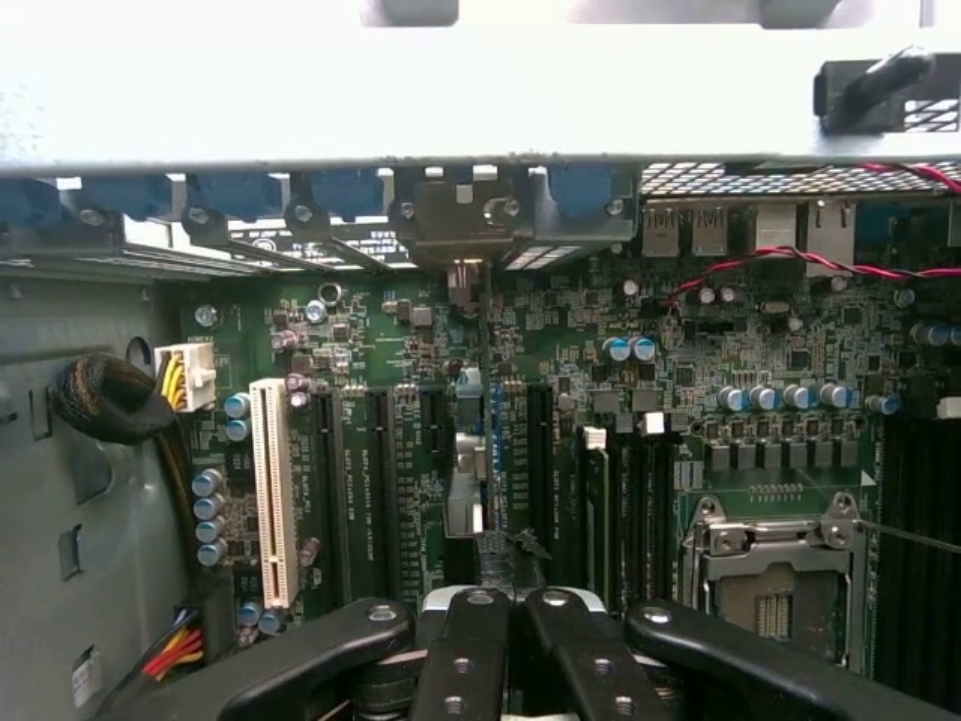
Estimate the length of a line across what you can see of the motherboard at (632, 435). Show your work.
True span: about 27.4 cm
Edges: (192, 416), (883, 446)
Span in pixels = sqrt((883 - 192)^2 + (446 - 416)^2) = 692 px
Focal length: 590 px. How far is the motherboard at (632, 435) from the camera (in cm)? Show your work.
Depth = focal length * true span / span in pixels = 590 * 27.4 / 692 = 23.4 cm
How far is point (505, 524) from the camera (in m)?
0.233
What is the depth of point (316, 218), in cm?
11.5
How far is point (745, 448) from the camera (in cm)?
23.2
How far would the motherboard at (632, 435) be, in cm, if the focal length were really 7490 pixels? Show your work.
Depth = focal length * true span / span in pixels = 7490 * 27.4 / 692 = 296.6 cm
